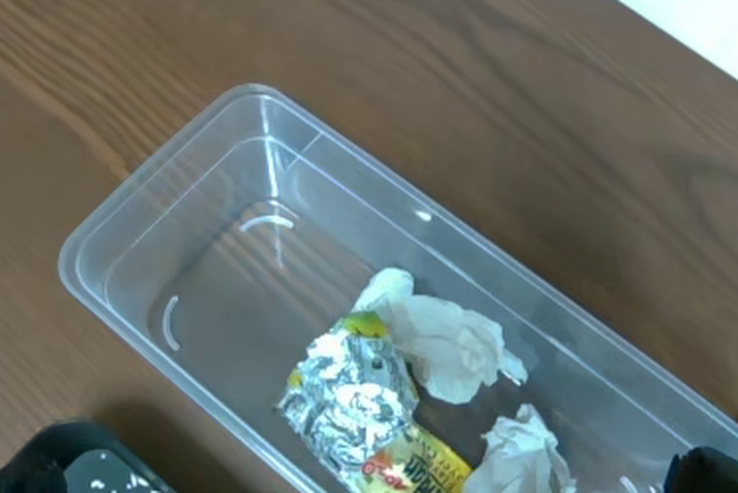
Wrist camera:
> Which way must the paper wad at [521, 488] move to reach the crinkled foil wrapper at [349, 402], left or right?
Left.
> Relative to the photo, should the crinkled foil wrapper at [349, 402] be pushed down or up so it arrives at the paper wad at [521, 488]?
Down.
